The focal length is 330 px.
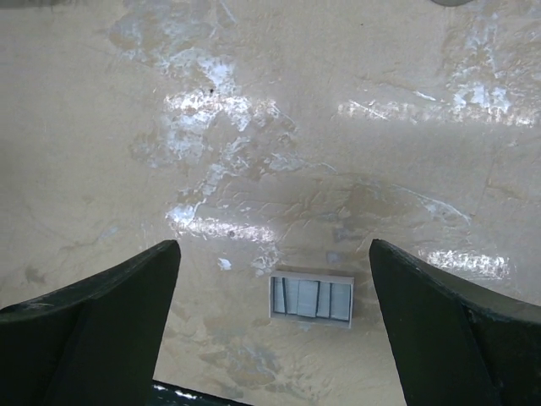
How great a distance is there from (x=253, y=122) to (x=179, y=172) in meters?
0.065

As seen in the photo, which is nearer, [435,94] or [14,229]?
[435,94]

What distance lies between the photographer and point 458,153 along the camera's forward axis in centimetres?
19.0

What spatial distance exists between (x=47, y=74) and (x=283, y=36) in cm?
19.0

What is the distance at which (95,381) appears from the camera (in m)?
0.081

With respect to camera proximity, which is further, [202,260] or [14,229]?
[14,229]

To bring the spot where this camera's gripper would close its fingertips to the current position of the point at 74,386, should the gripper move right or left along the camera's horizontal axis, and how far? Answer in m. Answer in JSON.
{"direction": "left", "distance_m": 0.044}

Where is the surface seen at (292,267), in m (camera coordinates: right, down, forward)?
(0.010, 0.040, 0.226)

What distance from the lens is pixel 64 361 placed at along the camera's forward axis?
0.070 meters

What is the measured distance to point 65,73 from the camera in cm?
25.2

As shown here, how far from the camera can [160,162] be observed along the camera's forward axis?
0.791ft

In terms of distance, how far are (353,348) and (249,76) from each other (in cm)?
19.3

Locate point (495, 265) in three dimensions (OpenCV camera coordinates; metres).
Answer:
(0.128, 0.033, 0.193)

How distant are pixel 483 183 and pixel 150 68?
0.229m

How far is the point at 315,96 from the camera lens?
0.207 metres

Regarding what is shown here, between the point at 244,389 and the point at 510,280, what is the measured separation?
0.194 m

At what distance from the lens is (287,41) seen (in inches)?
8.14

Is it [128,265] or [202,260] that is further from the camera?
[202,260]

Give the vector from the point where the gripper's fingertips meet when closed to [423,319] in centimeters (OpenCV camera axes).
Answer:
(4.4, 1.5, -5.3)

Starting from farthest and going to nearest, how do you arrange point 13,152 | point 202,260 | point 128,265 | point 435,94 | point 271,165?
point 13,152 → point 202,260 → point 271,165 → point 435,94 → point 128,265

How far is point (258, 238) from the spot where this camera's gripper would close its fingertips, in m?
0.081

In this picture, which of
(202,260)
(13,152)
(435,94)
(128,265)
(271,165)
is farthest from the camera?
(13,152)

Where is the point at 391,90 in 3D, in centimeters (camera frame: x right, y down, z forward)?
(6.8, -6.9, 19.5)

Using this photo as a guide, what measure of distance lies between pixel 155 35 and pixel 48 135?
4.79 inches

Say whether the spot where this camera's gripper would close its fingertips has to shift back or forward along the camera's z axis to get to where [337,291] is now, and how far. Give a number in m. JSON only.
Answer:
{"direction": "forward", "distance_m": 0.064}

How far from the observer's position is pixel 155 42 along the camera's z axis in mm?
230

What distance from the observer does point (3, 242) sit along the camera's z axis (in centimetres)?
29.1
